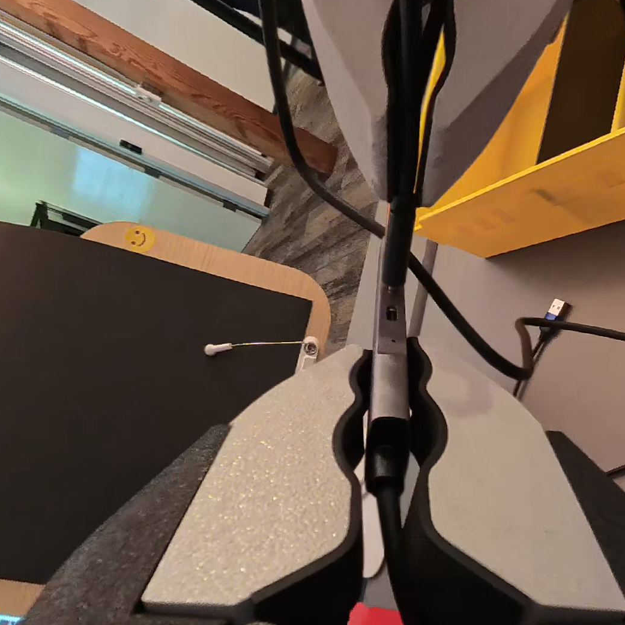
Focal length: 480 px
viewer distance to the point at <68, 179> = 4.50 metres
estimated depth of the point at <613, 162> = 0.28 metres
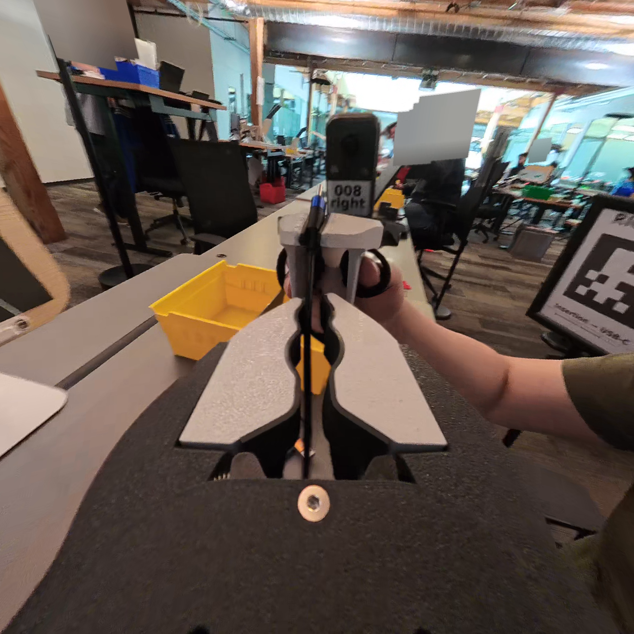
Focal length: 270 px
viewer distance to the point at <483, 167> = 1.59 metres
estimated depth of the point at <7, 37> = 3.12 metres
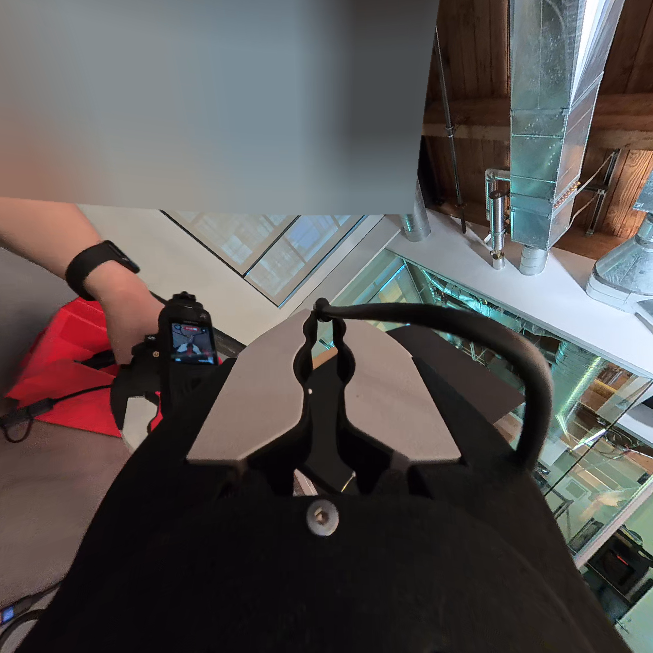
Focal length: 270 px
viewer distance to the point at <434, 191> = 3.72 metres
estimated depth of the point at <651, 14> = 1.47 metres
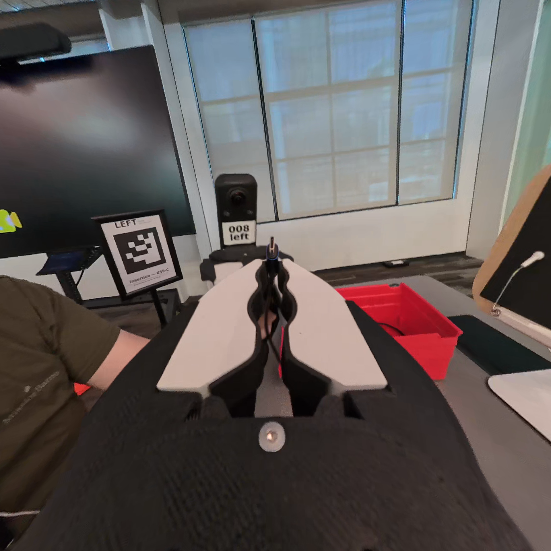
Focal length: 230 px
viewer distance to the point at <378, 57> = 2.49 metres
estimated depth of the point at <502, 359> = 0.42 metres
